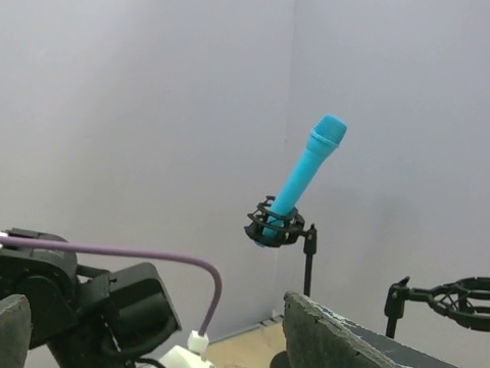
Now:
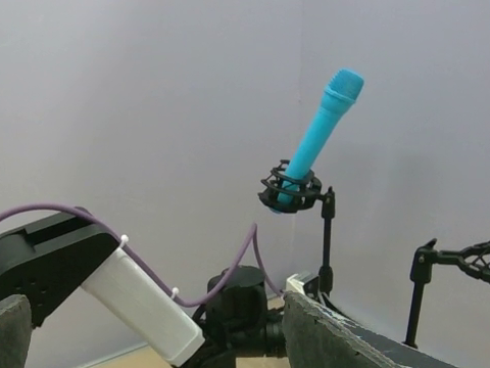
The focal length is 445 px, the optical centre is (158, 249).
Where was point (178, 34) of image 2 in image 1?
[174, 73]
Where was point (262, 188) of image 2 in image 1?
[248, 222]
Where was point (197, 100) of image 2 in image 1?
[189, 136]
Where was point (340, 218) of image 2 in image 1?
[320, 254]
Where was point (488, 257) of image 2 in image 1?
[455, 296]
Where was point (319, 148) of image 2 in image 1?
[303, 187]
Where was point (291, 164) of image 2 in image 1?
[276, 200]
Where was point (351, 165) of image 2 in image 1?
[332, 204]
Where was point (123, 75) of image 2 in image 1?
[119, 108]
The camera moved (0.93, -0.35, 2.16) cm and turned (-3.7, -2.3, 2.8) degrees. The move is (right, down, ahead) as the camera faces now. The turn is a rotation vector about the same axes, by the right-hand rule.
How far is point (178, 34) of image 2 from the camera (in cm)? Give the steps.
In image 1: (174, 73)
Lens distortion: small
Without the rotation = (174, 73) rotated by (3.7, 2.3, -2.8) degrees = (183, 37)
Disparity in x = 183 - 178 = 5 px, too small to triangulate
Depth by eye ≈ 72.6 cm
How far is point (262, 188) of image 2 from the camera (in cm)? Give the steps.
In image 1: (248, 222)
Lens distortion: small
Without the rotation = (248, 222) rotated by (3.7, 2.3, -2.8) degrees = (265, 188)
Disparity in x = 265 - 262 = 3 px, too small to triangulate
Depth by eye ≈ 91.0 cm
